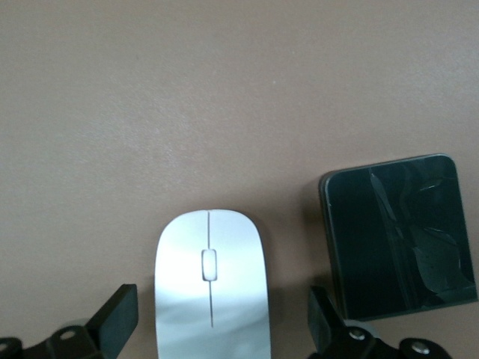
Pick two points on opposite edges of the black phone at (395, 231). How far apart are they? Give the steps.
True size ≈ 8.1 cm
Endpoints: (383, 162), (410, 313)
Size in the image = √((410 − 383)² + (313 − 162)²) = 153 px
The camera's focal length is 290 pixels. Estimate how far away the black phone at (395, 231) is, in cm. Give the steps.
Depth = focal length × true size ÷ size in the image = 290 × 8.1 ÷ 153 = 15.4 cm
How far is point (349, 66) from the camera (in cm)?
16.8
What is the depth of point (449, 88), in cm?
16.9
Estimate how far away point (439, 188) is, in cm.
15.4
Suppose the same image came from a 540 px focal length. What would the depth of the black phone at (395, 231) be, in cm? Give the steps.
Depth = focal length × true size ÷ size in the image = 540 × 8.1 ÷ 153 = 28.6 cm
